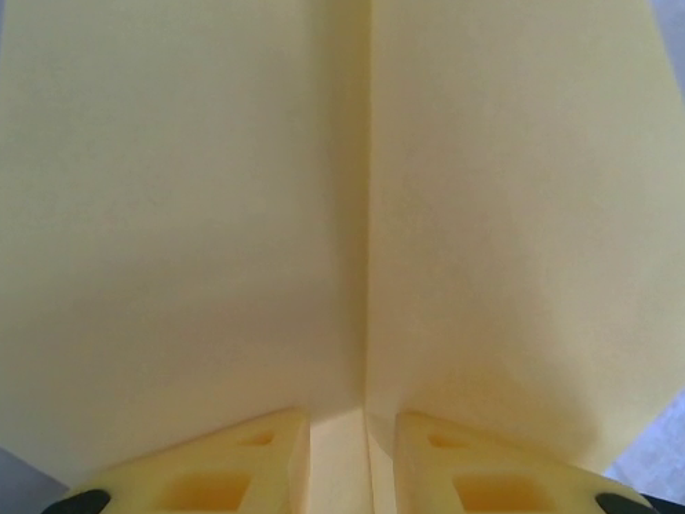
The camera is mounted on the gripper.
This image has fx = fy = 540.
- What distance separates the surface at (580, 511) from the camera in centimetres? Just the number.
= 6.0
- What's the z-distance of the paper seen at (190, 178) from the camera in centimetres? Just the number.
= 6.3
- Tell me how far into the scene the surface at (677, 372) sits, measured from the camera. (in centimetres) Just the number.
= 10.3
